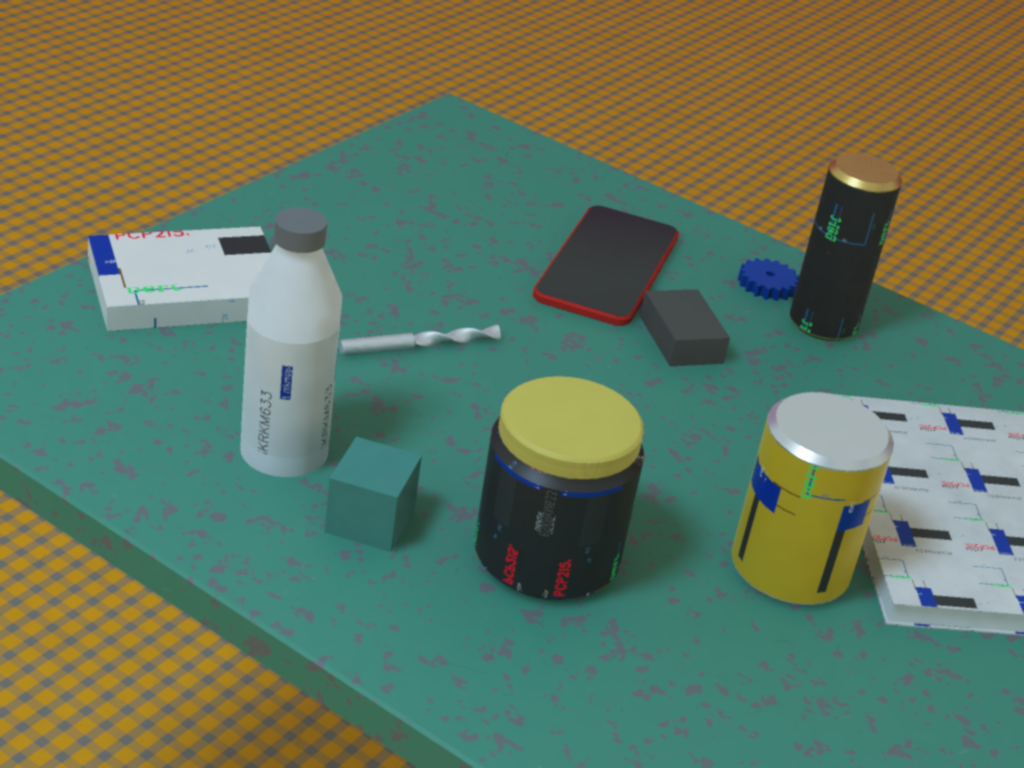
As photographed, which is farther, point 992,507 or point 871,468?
point 992,507

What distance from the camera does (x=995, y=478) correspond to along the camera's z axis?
44.16 inches

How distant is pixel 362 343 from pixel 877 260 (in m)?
0.38

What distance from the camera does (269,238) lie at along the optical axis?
1.28 m

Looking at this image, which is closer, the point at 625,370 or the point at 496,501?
the point at 496,501

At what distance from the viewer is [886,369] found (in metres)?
1.25

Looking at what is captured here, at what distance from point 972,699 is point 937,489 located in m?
0.18

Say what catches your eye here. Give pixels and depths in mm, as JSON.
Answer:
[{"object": "can", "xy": [811, 497], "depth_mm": 965}, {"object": "block", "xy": [372, 494], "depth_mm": 985}]

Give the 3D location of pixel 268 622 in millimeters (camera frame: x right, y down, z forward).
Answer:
(-135, 133, 942)

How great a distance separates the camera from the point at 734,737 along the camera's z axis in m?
0.92

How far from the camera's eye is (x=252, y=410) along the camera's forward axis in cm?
103.0

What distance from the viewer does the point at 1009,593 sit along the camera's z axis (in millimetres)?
1024

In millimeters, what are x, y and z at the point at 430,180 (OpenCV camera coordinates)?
(-67, -167, 1392)

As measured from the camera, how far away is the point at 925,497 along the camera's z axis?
109.4 centimetres

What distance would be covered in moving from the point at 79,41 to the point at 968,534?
2.26m

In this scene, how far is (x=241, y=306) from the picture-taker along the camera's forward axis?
46.29 inches

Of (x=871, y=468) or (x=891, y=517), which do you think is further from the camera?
(x=891, y=517)

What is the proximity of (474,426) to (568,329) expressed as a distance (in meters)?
0.15
